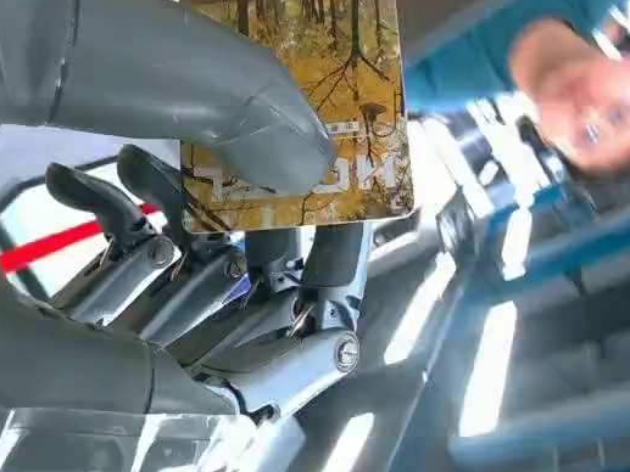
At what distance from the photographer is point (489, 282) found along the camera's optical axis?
14.380 feet

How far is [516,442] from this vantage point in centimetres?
261.2

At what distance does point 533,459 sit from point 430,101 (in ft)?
7.451

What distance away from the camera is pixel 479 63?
0.923m

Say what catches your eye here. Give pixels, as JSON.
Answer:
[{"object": "card", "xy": [296, 65]}]

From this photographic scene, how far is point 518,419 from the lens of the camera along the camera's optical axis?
2.604m

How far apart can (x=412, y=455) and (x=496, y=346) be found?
37.01 inches

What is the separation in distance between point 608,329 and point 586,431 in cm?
117.7

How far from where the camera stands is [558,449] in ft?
8.280

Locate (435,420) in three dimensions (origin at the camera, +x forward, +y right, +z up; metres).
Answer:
(3.274, 0.748, -1.145)

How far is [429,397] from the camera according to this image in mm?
3370

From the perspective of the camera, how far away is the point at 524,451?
2.599 m

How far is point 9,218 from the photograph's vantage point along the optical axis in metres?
3.227

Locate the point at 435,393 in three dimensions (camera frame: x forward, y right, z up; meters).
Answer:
(3.407, 0.778, -1.018)

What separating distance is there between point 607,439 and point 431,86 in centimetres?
220.9
